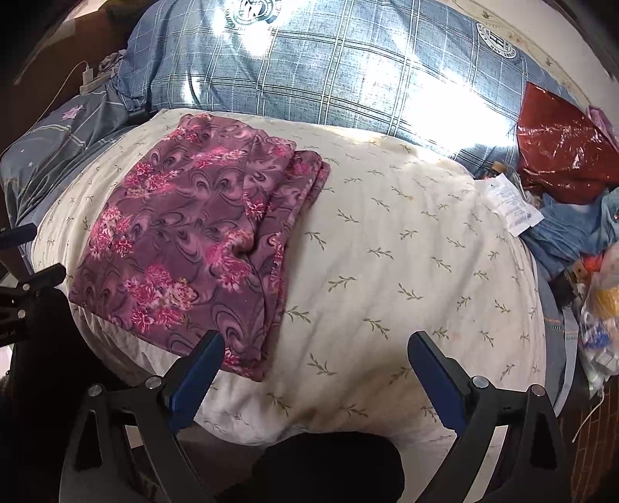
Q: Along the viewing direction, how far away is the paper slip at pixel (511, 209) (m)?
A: Maybe 0.327 m.
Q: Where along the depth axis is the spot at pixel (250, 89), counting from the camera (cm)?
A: It's about 40.3 cm away.
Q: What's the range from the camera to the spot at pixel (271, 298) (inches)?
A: Roughly 6.9 in from the viewpoint.
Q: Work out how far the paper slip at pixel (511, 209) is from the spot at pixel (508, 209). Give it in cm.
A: Around 0.9 cm.
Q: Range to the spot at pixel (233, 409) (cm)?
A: The depth is 14.7 cm.
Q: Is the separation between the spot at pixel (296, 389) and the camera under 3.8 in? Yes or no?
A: no
